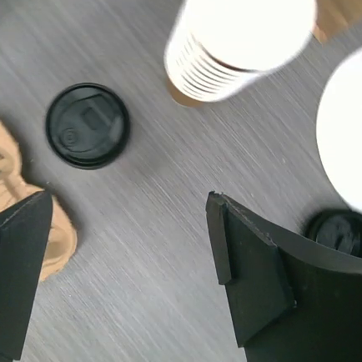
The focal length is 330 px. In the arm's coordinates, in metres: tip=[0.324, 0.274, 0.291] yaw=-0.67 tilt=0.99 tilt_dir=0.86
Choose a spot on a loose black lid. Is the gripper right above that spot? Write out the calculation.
Loose black lid: at (344, 233)
Going straight down, the gripper lands at: (120, 199)
Error right in the image ~ 0.286 m
Error up in the image ~ -0.042 m
Image right, in the arm's axes = (cos(yaw), sin(yaw)) = (cos(-0.67), sin(-0.67)) = (0.784, -0.621)
Image up, in the arm's axes = (-sin(yaw), cos(yaw)) = (0.621, 0.784)
Move = error right * image right + error up * image up = 0.286 * (0.784, -0.621) + (-0.042) * (0.621, 0.784) = (0.198, -0.211) m
Goal = tip + move = (0.324, 0.274) + (0.198, -0.211) = (0.522, 0.063) m
Length of the move = sqrt(0.198**2 + (-0.211)**2) = 0.289 m
Lined up (within 0.02 m)? 0.289 >= 0.02, so no
